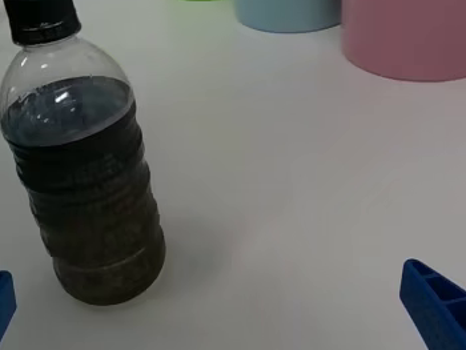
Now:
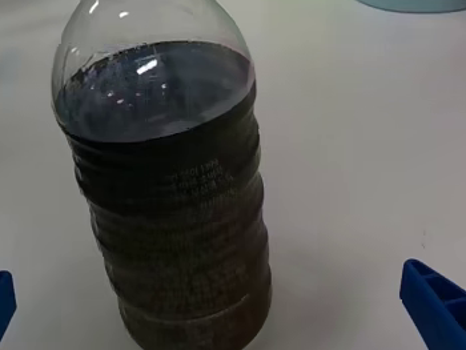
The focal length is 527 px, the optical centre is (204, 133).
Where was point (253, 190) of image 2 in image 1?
[141, 173]
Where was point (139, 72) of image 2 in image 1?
[56, 101]
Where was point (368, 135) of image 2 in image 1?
[243, 133]
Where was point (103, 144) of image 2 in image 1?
[36, 148]
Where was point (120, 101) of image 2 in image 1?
[45, 121]
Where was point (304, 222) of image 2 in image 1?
[192, 201]
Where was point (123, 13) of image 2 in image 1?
[43, 65]
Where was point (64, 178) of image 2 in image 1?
[3, 186]
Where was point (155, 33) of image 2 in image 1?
[65, 76]
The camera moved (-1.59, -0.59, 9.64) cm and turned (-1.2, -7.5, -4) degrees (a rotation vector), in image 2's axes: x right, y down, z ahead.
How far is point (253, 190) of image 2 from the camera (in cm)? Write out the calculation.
Match in image 1: (141, 173)
Lens distortion: small
Without the rotation = (141, 173) rotated by (1.2, 7.5, 4) degrees = (208, 160)
Disparity in x = 208 - 253 = -45 px
Pixels from centre = 208 - 204 = 4 px
Depth = (focal length · move right - pixels from centre · move ahead) / disparity = (527 · (-1.59) - 4 · 9.64) / (-45) = (-837.93 - 38.56) / (-45) = -876.49 / (-45) = 19.5 cm
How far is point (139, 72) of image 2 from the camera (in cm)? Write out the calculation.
Match in image 1: (56, 101)
Lens distortion: small
Without the rotation = (56, 101) rotated by (1.2, 7.5, 4) degrees = (131, 83)
Disparity in y = 83 - 72 = 11 px
Pixels from centre = 83 - 133 = -50 px
Depth = (focal length · move down - pixels from centre · move ahead) / disparity = (527 · (-0.59) - (-50) · 9.64) / 11 = (-310.93 - (-482)) / 11 = 171.07 / 11 = 15.6 cm
